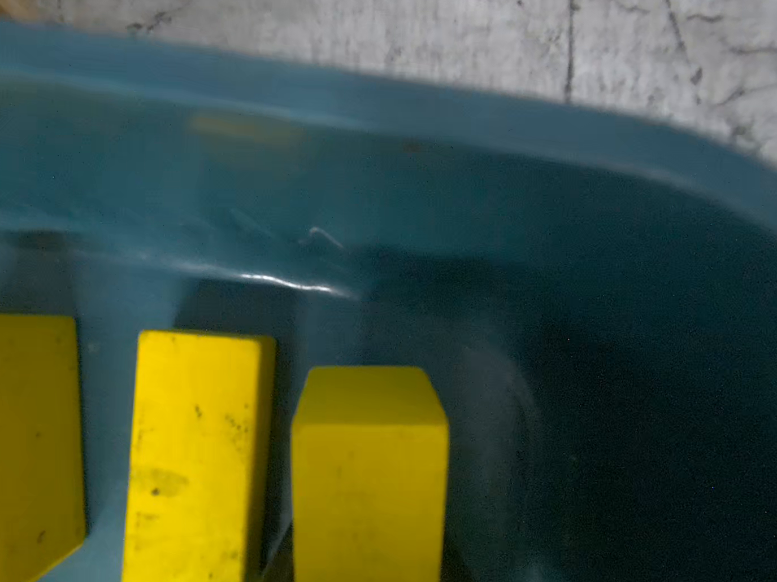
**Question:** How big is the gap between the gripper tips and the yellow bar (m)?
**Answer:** Roughly 0.038 m.

